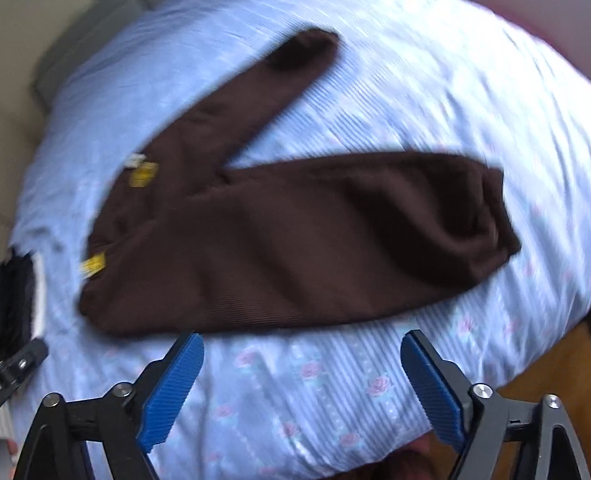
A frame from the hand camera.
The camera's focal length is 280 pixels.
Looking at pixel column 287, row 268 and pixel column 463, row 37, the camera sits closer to pixel column 287, row 268.
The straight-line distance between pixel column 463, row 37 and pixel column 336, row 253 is 49.3 cm.
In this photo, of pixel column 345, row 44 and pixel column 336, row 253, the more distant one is pixel column 345, row 44.
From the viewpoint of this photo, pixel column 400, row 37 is 38.5 cm away.
